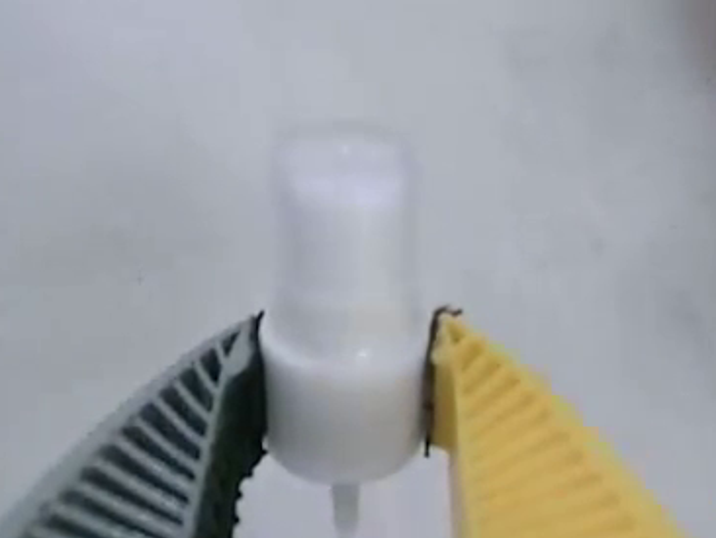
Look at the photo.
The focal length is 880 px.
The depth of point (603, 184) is 23 centimeters.
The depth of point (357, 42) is 25 centimeters.
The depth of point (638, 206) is 23 centimeters.
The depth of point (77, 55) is 27 centimeters.
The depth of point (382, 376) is 12 centimeters.
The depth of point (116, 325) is 26 centimeters.
